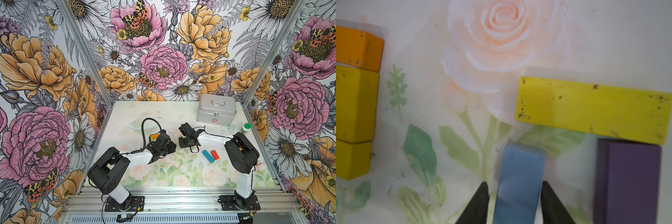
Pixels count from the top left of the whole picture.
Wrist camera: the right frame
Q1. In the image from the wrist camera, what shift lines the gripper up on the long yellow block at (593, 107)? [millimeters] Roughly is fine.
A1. 48 to the right and 52 up

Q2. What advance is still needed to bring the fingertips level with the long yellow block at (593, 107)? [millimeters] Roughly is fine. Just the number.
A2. 11

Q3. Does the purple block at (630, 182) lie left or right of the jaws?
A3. right

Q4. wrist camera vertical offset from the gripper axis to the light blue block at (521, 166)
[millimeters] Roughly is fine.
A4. 18 up

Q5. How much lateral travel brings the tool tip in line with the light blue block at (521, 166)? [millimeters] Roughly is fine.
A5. 4 to the right

